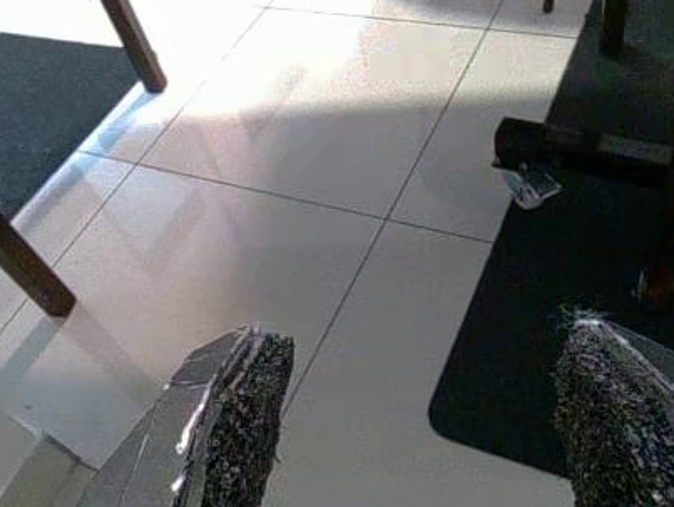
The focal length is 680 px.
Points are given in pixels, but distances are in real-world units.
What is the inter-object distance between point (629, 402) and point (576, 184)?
101.5cm

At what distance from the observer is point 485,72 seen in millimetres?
1233

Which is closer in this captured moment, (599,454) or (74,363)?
(599,454)

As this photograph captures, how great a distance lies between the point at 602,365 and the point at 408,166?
3.470ft

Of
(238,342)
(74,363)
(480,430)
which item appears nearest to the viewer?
(238,342)

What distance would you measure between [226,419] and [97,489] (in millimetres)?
16

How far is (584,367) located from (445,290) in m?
0.888

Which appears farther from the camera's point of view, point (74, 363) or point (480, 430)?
point (74, 363)

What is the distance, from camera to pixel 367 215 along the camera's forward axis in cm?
109.2

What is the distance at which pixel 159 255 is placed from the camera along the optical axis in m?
1.126

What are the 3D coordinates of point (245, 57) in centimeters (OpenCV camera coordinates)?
(-18.6, -40.3, 140.6)

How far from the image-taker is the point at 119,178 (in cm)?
125.7

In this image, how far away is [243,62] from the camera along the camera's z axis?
1.396 metres

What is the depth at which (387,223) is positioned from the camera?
1073 millimetres

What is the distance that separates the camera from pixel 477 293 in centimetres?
96.0

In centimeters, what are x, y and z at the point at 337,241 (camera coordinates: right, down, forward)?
(0.4, -1.7, 107.1)

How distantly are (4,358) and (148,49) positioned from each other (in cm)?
64.9

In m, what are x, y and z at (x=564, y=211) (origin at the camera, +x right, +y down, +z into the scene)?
(0.347, -0.062, 1.012)

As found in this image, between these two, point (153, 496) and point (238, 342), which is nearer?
point (153, 496)

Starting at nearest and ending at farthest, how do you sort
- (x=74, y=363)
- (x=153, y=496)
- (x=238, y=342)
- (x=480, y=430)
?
1. (x=153, y=496)
2. (x=238, y=342)
3. (x=480, y=430)
4. (x=74, y=363)

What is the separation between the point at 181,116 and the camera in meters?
1.331

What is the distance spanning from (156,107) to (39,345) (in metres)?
0.537

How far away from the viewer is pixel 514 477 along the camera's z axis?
0.799 m
